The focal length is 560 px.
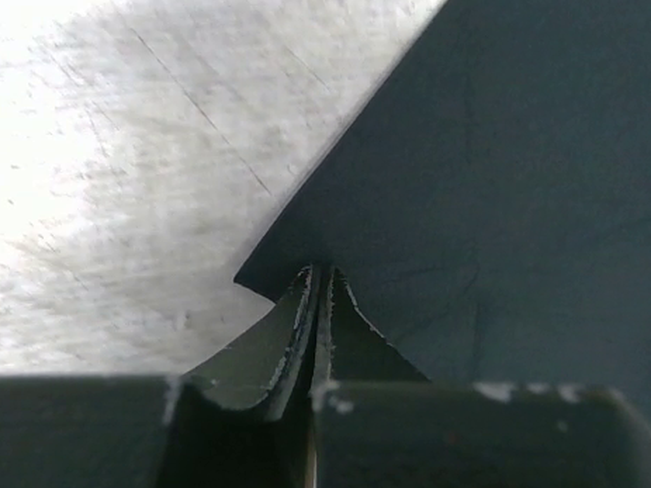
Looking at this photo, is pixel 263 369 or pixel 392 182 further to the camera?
pixel 392 182

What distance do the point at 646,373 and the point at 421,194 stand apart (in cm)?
12.9

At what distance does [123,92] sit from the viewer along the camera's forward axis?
0.123 meters

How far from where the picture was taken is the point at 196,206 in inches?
5.39

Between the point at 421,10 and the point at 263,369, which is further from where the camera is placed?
the point at 421,10

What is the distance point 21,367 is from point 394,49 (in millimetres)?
121

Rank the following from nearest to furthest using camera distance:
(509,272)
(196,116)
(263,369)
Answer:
(263,369)
(196,116)
(509,272)

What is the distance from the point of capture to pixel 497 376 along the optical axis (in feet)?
0.615

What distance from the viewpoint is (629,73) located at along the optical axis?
159 mm

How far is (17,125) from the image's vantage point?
0.391 ft

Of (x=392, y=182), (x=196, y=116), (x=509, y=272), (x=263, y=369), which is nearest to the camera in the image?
(x=263, y=369)

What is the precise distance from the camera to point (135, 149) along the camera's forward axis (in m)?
0.128

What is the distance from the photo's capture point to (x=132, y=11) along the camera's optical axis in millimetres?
117

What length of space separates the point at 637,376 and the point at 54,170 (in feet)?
0.689

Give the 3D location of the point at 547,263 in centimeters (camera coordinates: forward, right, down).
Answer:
(17.6, 7.2, 0.6)

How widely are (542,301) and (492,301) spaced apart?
1.9cm

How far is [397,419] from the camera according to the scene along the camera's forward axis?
0.109 ft

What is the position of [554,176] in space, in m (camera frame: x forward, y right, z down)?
(0.164, 0.070, -0.021)

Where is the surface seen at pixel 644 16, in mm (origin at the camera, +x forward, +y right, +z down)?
(153, 93, -66)

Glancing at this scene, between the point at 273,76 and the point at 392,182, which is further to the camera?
the point at 392,182

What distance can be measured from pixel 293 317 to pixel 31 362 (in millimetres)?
76

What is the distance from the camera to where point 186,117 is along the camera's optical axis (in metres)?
0.128

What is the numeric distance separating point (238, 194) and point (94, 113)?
38mm
